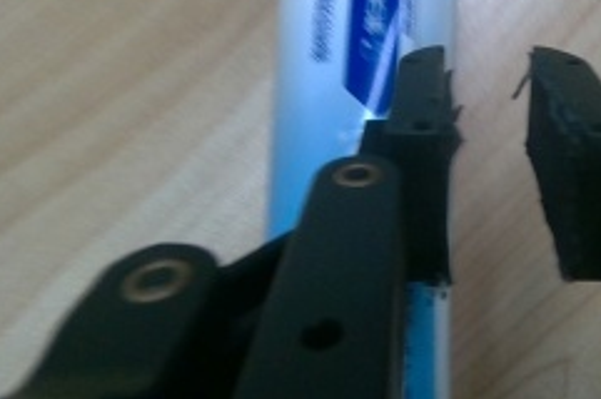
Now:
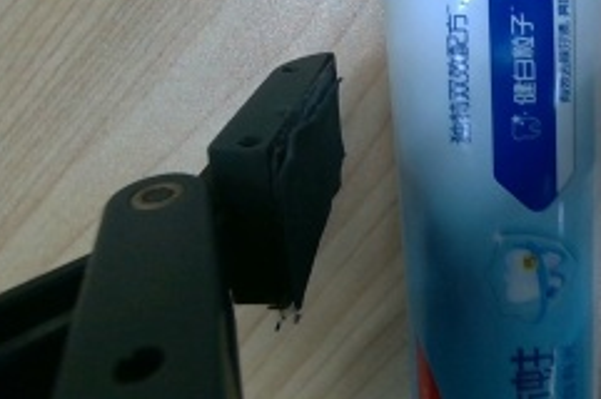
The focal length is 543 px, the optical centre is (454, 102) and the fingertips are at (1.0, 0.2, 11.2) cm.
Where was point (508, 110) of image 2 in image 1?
[359, 34]
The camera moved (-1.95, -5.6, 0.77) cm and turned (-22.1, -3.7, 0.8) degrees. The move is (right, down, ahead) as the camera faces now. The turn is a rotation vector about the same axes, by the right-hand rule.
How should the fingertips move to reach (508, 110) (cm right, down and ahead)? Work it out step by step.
Match in image 1: (359, 34)
Lens distortion: small
Without the rotation = (359, 34) rotated by (22.1, 3.7, -0.8) degrees = (382, -199)
Shift in y = -199 - 110 = -309 px
Pixels from centre = -199 - 102 = -301 px
Depth = (focal length * move down - pixels from centre * move ahead) / shift = (543 * (-5.6) - (-301) * 0.77) / (-309) = (-3040.8 - (-231.77)) / (-309) = -2809.03 / (-309) = 9.1 cm
Right of the camera = (x - centre x) * depth / focal length = (508 - 454) * 9.1 / 543 = 0.9 cm
Down from the camera = (y - centre y) * depth / focal length = (110 - 102) * 9.1 / 543 = 0.1 cm
From the fingertips = (right, down, depth) - fingertips = (0.9, 0.1, 9.1) - (1.0, 0.2, 11.2) = (-0.1, -0.1, -2.1) cm
Between the fingers? yes
